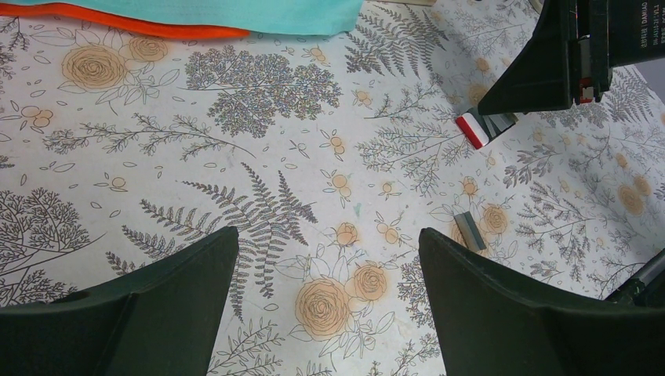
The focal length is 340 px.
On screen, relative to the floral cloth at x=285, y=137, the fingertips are lower.
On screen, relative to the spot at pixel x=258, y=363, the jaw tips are higher.
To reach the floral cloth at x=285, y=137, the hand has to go left.
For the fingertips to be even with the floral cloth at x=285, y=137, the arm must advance 127 mm.
